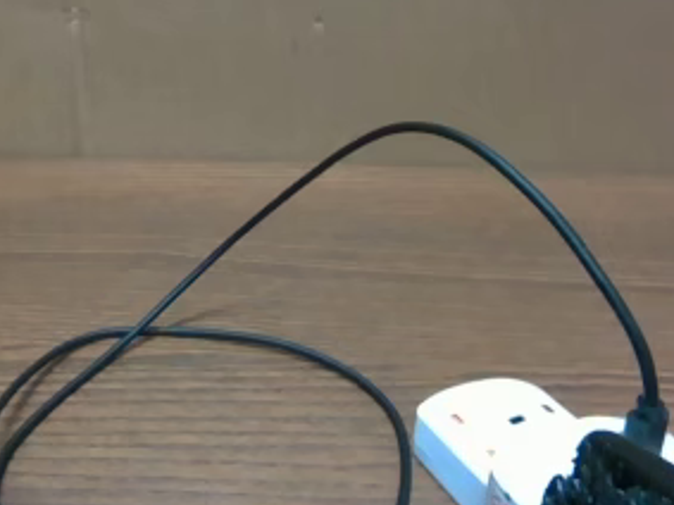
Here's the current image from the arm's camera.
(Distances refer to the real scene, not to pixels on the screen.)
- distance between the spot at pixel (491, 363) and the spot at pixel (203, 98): 0.312 m
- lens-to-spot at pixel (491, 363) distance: 0.424 m
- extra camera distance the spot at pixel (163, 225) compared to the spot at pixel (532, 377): 0.110 m
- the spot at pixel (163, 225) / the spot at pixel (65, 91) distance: 0.164 m
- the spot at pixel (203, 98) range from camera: 0.603 m
